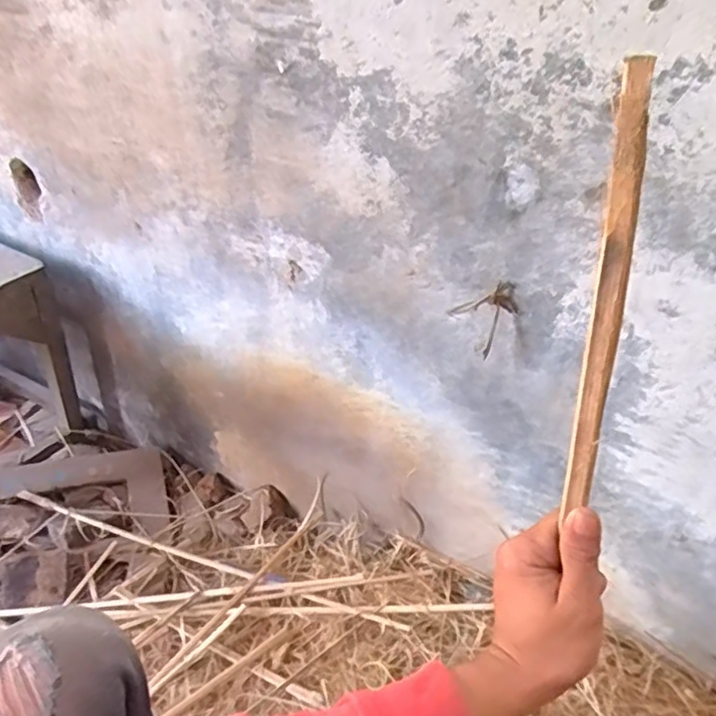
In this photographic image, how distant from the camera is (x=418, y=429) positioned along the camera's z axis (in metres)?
0.866

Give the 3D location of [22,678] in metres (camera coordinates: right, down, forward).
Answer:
(-0.207, 0.198, 0.373)

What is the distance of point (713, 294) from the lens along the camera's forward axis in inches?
22.88

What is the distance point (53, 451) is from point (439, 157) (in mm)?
960

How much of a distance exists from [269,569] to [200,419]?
11.75 inches

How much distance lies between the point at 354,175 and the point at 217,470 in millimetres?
675

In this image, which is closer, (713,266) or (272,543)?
(713,266)

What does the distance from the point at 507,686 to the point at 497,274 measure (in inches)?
16.92

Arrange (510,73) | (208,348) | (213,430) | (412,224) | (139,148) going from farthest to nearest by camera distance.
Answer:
1. (213,430)
2. (208,348)
3. (139,148)
4. (412,224)
5. (510,73)

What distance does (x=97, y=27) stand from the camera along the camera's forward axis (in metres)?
0.762

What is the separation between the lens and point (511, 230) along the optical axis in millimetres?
642

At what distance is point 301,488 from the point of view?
1.078 metres

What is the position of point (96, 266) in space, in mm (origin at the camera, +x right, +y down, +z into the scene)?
(-435, -152, 1005)

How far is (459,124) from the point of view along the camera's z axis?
610 mm

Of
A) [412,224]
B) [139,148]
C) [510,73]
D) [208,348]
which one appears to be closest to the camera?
[510,73]

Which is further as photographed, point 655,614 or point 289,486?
point 289,486

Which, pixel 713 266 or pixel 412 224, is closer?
pixel 713 266

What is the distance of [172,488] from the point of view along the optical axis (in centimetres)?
114.7

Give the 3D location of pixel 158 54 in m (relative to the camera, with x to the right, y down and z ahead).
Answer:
(-0.239, -0.364, 0.724)

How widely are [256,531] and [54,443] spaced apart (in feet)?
1.464

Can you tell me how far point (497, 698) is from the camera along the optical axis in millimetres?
365

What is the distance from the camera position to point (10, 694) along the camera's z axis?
0.367 metres

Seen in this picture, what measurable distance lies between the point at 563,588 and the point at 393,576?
622mm
